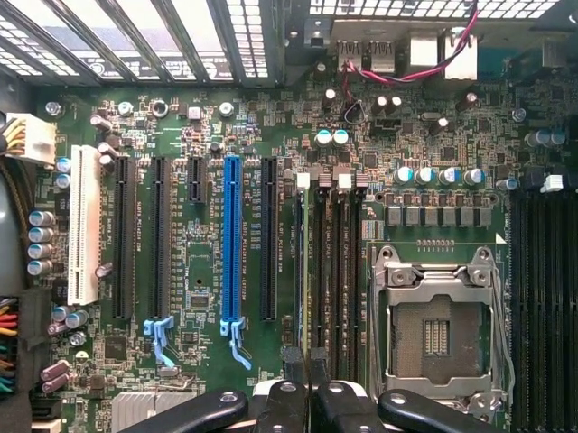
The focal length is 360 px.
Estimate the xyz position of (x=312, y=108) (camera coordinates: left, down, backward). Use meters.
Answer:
(-0.014, -0.066, -0.209)

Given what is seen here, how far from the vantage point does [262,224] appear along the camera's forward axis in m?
0.200

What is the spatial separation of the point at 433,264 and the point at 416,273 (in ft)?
0.040

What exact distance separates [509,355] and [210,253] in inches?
7.20

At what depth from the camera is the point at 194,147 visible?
8.16 inches

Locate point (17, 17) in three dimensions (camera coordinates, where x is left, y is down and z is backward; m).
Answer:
(0.109, -0.082, -0.142)

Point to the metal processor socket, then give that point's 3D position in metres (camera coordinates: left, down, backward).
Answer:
[438, 335], at (-0.086, 0.066, -0.204)

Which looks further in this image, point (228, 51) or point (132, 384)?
point (132, 384)

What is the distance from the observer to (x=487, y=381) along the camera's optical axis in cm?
19.9

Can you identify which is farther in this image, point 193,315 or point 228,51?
point 193,315

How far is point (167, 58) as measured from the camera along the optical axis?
17.8cm

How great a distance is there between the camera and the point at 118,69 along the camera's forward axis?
0.621 ft

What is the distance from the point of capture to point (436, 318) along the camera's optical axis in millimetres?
203

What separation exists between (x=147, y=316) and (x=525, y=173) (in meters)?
0.231

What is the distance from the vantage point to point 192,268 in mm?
205

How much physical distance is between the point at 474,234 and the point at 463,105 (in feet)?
0.248

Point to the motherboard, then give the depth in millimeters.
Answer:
[433,153], 209 millimeters

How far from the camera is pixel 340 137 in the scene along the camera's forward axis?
199 mm

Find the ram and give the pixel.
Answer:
[306,271]
